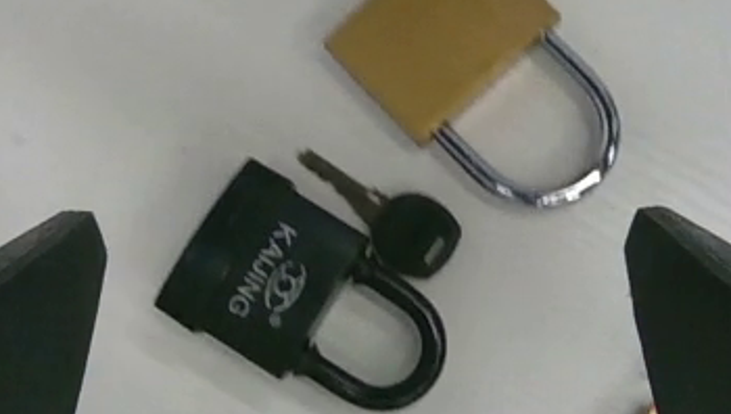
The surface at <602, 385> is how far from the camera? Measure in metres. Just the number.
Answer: 0.293
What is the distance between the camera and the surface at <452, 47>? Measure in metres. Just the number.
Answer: 0.301
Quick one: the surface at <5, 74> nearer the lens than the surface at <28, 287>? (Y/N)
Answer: N
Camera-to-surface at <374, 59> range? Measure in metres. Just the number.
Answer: 0.305
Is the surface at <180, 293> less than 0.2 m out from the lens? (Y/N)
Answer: N
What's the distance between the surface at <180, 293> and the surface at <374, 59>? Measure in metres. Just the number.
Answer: 0.100
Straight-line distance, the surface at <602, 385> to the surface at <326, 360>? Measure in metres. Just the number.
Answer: 0.088
